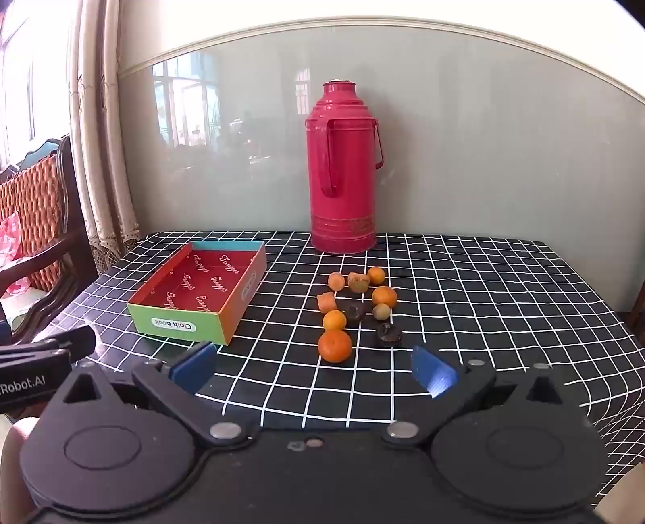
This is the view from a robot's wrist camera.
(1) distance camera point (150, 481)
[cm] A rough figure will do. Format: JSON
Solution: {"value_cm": 4}
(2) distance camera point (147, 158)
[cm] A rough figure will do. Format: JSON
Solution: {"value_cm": 76}
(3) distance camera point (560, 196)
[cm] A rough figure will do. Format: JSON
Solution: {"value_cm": 60}
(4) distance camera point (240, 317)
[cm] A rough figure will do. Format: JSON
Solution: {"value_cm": 44}
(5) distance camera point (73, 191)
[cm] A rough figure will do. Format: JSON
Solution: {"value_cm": 72}
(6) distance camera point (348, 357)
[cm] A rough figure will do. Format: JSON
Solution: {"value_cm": 37}
